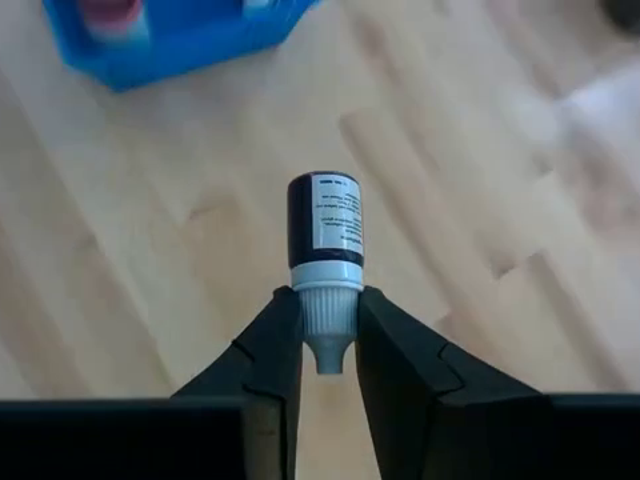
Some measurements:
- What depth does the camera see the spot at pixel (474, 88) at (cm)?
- 33.5 centimetres, roughly.
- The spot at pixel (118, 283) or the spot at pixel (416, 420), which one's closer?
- I'd say the spot at pixel (416, 420).
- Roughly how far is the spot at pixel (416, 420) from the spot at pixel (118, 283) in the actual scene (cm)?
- Around 23.8 centimetres.
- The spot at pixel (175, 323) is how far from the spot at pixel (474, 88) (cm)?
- About 27.4 centimetres, straight-line.
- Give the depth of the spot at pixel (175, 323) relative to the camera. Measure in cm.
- I'd say 26.4 centimetres.
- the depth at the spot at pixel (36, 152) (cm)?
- 26.2 centimetres.
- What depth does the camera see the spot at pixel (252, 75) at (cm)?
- It's roughly 30.0 centimetres from the lens.
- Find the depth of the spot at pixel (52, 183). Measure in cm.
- Roughly 26.1 centimetres.
